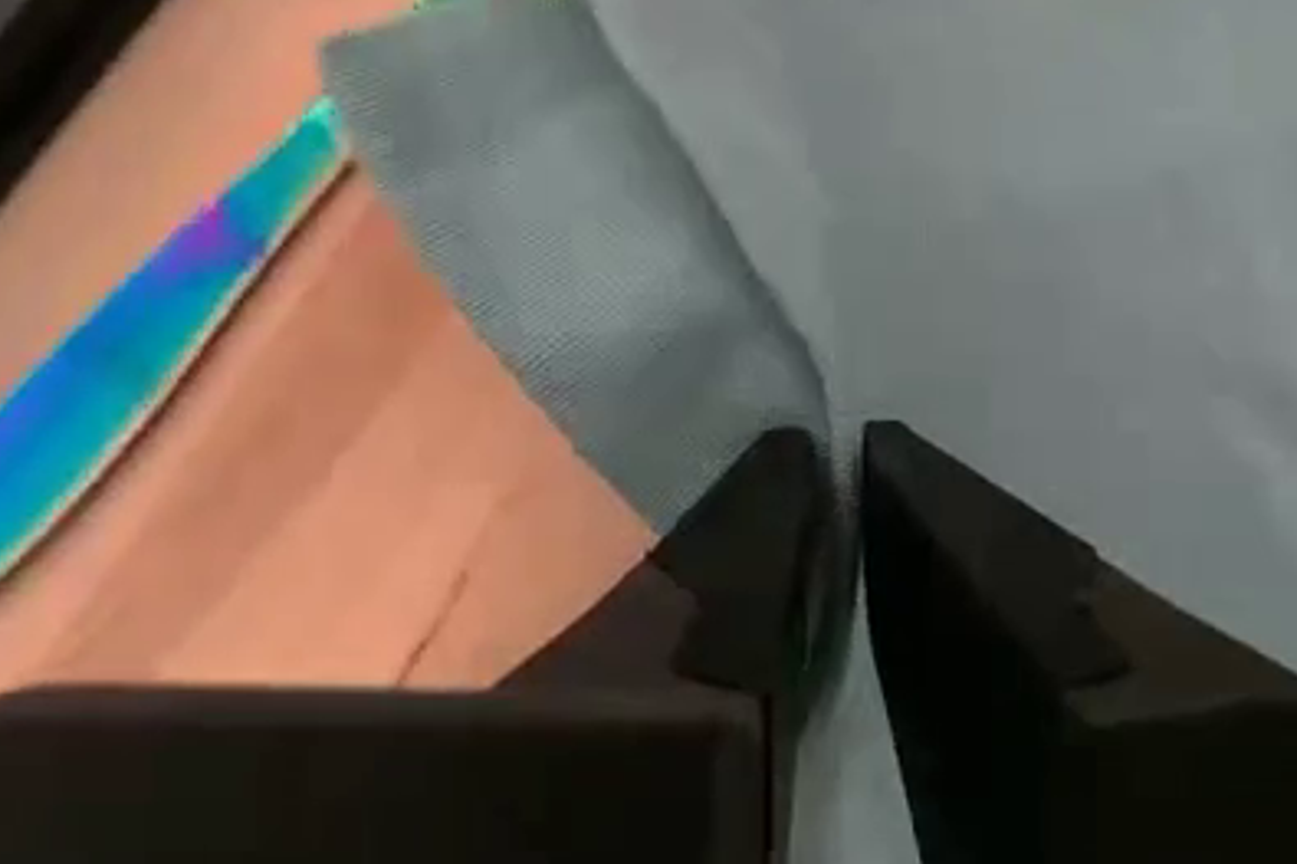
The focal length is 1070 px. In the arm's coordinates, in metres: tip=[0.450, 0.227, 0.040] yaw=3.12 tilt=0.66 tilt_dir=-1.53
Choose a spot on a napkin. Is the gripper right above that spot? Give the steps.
Napkin: pixel (737, 366)
Where the gripper would land: (827, 520)
Gap right in the picture ≈ -0.011 m
Gap up in the picture ≈ 0.020 m
Picture right, in the arm's axes = (cos(yaw), sin(yaw)) = (cos(3.12), sin(3.12)) = (-1.000, 0.022)
Picture up, in the arm's axes = (-sin(yaw), cos(yaw)) = (-0.022, -1.000)
Move = gap right · picture right + gap up · picture up = -0.011 · (-1.000, 0.022) + 0.020 · (-0.022, -1.000) = (0.011, -0.020) m
Target = tip + move = (0.450, 0.227) + (0.011, -0.020) = (0.461, 0.207) m
Distance to move = √(0.011² + (-0.020)²) = 0.023 m
Lined up (within 0.02 m)? 0.023 ≥ 0.02, so no
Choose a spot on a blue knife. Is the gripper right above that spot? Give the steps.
Blue knife: pixel (139, 353)
Where the gripper would land: (827, 520)
Gap right in the picture ≈ -0.101 m
Gap up in the picture ≈ 0.025 m
Picture right, in the arm's axes = (cos(yaw), sin(yaw)) = (cos(3.12), sin(3.12)) = (-1.000, 0.022)
Picture up, in the arm's axes = (-sin(yaw), cos(yaw)) = (-0.022, -1.000)
Move = gap right · picture right + gap up · picture up = -0.101 · (-1.000, 0.022) + 0.025 · (-0.022, -1.000) = (0.100, -0.027) m
Target = tip + move = (0.450, 0.227) + (0.100, -0.027) = (0.550, 0.200) m
Distance to move = √(0.100² + (-0.027)²) = 0.104 m
Lined up (within 0.02 m)? 0.104 ≥ 0.02, so no
